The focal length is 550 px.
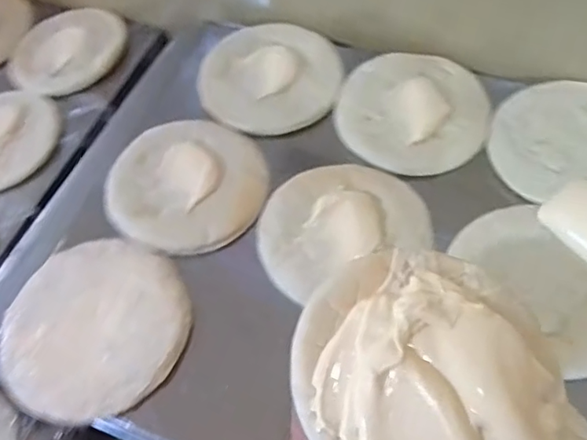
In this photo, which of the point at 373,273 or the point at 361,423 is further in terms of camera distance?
the point at 373,273

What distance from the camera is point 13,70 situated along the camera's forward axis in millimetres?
973

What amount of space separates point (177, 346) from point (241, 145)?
274 mm

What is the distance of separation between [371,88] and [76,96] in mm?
508

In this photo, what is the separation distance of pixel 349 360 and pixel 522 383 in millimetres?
123

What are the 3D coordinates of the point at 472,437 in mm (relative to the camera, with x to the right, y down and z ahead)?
(120, 146, 371)

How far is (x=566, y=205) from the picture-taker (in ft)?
1.247

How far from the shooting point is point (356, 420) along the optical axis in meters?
0.385

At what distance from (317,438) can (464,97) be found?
20.93 inches

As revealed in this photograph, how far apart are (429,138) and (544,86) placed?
0.181 m

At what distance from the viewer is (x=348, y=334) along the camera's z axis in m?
0.414

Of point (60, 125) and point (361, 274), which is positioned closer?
point (361, 274)

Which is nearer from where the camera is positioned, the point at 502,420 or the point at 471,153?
the point at 502,420

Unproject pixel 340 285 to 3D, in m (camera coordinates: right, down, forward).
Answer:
(0.038, 0.053, 0.448)

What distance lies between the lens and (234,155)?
2.354 ft

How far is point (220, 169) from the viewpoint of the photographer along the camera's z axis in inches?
27.74

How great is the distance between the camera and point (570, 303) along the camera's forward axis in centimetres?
59.2

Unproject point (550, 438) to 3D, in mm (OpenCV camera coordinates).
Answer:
(175, 149, 377)

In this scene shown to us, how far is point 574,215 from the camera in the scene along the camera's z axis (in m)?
0.376

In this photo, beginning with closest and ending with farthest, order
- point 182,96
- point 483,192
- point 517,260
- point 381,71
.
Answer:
point 517,260 → point 483,192 → point 381,71 → point 182,96

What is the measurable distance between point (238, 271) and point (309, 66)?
0.334m

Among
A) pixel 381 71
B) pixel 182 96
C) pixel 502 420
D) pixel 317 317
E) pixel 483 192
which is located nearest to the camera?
pixel 502 420

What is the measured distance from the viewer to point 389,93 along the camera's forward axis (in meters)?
0.756
